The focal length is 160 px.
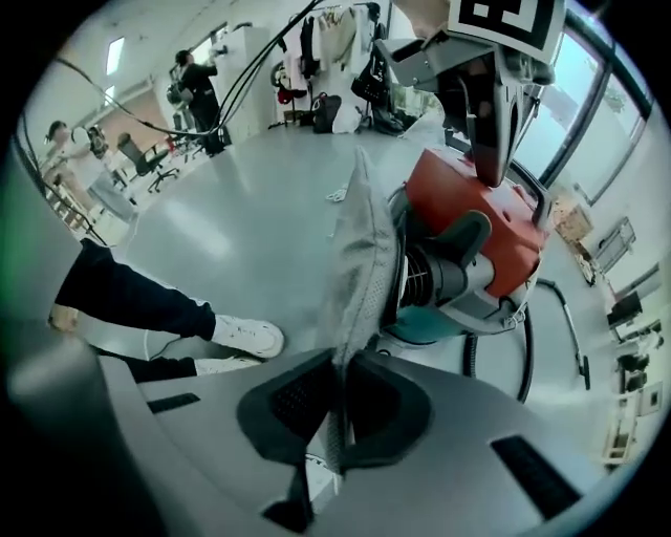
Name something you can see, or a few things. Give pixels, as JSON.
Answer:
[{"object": "vacuum cleaner", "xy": [481, 209]}]

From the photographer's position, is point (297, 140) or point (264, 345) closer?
point (264, 345)

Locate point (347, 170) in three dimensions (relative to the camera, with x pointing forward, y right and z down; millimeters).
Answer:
(968, 47, -675)

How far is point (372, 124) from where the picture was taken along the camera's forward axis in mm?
1601

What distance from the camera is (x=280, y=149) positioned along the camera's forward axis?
3.933 feet

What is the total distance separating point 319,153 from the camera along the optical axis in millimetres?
1127

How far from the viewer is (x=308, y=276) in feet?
1.826

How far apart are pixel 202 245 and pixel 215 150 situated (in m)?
2.891

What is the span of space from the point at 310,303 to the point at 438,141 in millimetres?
2320

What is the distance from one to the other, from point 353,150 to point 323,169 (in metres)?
0.466

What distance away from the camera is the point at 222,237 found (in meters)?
0.642

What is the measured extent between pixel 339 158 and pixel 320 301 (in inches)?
43.67

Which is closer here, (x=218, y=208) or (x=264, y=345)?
(x=264, y=345)

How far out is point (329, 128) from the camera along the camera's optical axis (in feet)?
4.695

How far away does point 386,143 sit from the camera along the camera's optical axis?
1.354 m

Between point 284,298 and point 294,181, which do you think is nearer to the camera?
point 284,298

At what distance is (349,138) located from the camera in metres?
1.357

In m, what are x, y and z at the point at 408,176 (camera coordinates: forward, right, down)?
(0.975, 0.477, -0.660)
